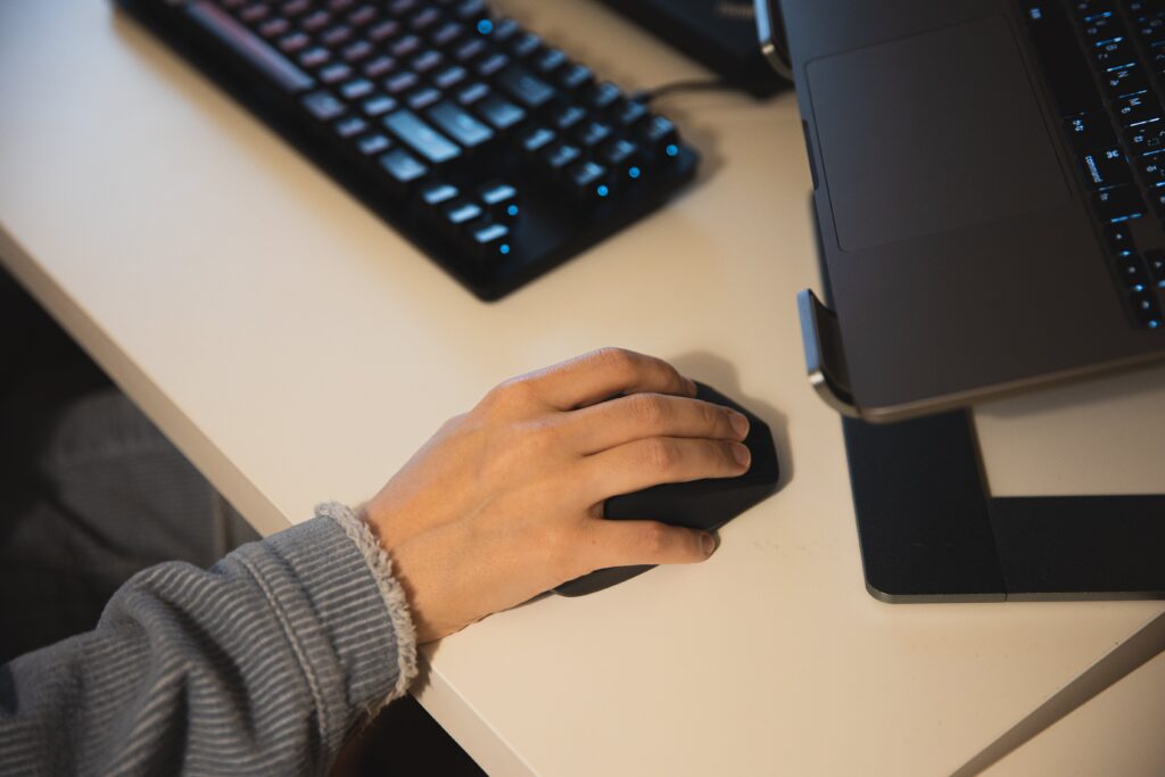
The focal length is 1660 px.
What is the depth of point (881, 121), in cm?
73.7
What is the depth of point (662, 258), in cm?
86.5
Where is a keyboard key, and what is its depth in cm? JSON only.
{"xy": [422, 138], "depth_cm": 87.6}
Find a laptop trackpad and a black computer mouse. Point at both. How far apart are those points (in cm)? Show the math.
Laptop trackpad: pixel (931, 135), depth ≈ 72.6 cm
Black computer mouse: pixel (692, 497), depth ≈ 73.1 cm
Difference across the image ≈ 19.0 cm
Depth difference = 73.1 − 72.6 = 0.5 cm
Distance = √(difference across the image² + depth difference²) = √(19.0² + 0.5²) = 19.0 cm
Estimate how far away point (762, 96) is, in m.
0.942
